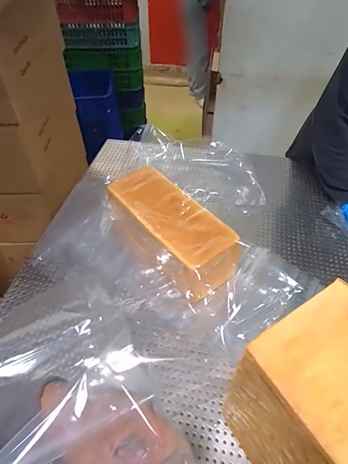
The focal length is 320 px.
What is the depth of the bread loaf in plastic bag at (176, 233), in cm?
77.7
